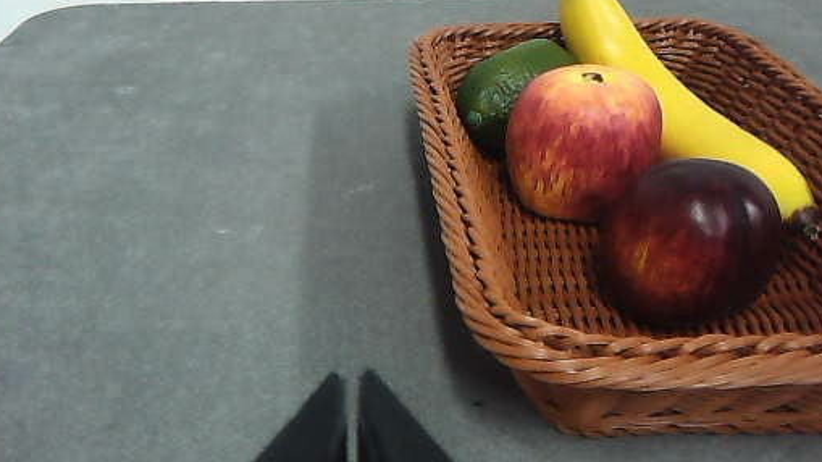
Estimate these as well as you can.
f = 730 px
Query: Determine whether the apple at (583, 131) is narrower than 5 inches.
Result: yes
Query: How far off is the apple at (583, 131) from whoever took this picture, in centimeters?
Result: 31.8 centimeters
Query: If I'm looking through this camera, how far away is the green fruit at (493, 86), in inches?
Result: 15.2 inches
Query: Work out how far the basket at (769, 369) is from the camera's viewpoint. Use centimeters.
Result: 20.3 centimeters
